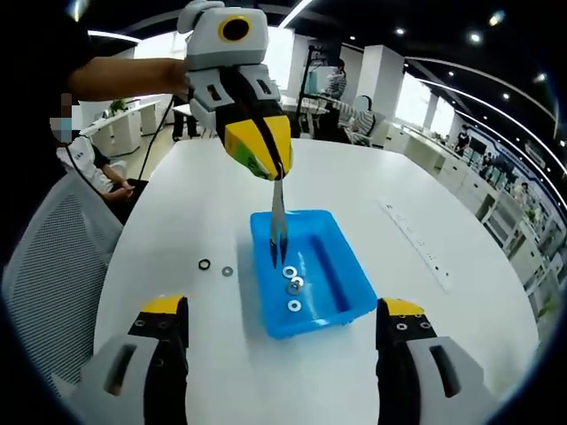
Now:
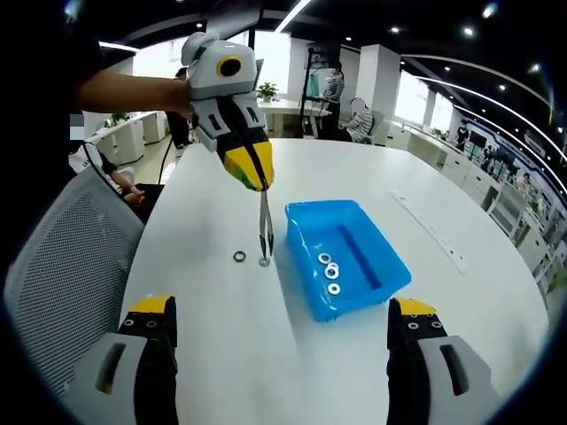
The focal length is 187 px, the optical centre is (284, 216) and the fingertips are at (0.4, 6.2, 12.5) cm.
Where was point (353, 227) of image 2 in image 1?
[325, 239]
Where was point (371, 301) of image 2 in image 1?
[335, 322]
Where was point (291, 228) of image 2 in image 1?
[255, 239]
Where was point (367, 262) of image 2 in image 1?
[336, 278]
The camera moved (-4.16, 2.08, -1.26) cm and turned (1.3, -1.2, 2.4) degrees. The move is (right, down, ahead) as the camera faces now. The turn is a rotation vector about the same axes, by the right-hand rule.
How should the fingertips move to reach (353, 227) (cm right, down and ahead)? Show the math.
Match in image 1: (325, 239)
Lens distortion: too large to triangulate
Depth by eye ≈ 29.4 cm
Right of the camera ≈ 11.4 cm
Down from the camera ≈ 1.8 cm
Offset = (right, down, depth) − fingertips = (11.4, 1.8, 29.4) − (0.4, 6.2, 12.5) = (11.0, -4.4, 16.9) cm
Between the fingers? no
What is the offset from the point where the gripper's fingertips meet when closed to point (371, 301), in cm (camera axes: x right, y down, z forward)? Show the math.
Match in image 1: (335, 322)
Lens distortion: too large to triangulate
Depth by eye ≈ 16.1 cm
Right of the camera ≈ 8.8 cm
Down from the camera ≈ 8.7 cm
Offset = (right, down, depth) − fingertips = (8.8, 8.7, 16.1) − (0.4, 6.2, 12.5) = (8.4, 2.5, 3.6) cm
Between the fingers? no
